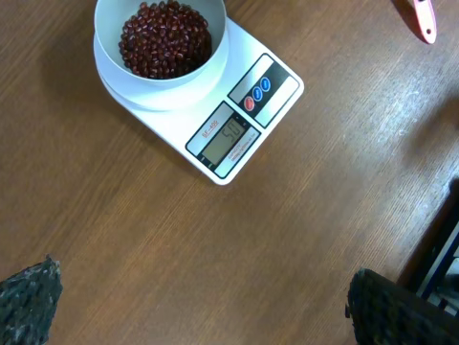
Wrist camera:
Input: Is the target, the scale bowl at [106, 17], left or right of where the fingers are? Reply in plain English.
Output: Compared with the jaws, the scale bowl at [106, 17] is off to the left.
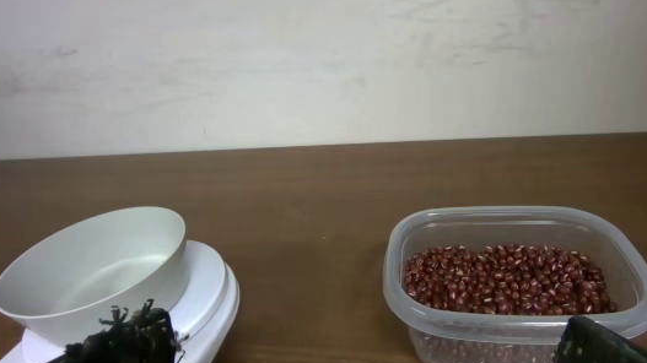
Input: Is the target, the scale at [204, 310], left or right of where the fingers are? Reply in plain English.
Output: Compared with the jaws, the scale at [204, 310] is off to the left.
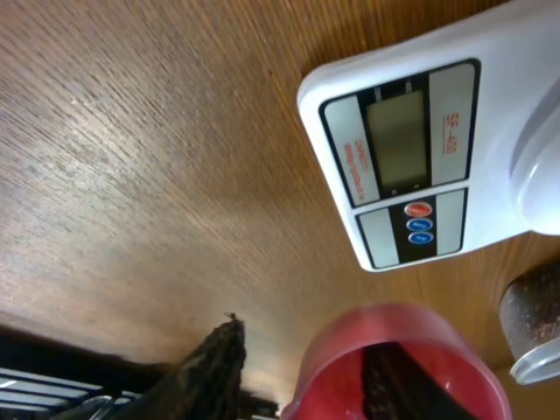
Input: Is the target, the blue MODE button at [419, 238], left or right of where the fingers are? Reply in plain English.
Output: Compared with the jaws, the blue MODE button at [419, 238] is off to the right.
